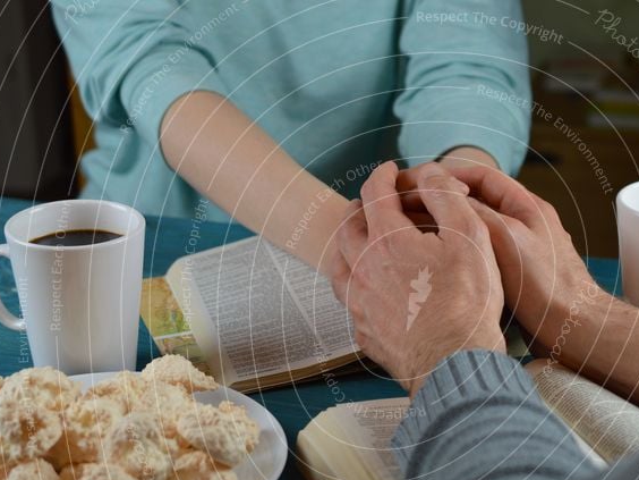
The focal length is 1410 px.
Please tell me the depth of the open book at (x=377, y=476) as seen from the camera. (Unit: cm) About 87.7 centimeters.
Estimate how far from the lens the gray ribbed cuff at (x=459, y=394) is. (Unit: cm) The depth is 85.1 centimeters.
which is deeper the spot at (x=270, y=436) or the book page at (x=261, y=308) The book page at (x=261, y=308) is farther.
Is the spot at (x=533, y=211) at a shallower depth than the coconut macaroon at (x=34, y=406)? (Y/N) N
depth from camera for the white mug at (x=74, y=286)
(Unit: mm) 941 millimeters from the camera.
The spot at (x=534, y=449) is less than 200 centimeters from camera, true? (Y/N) Y
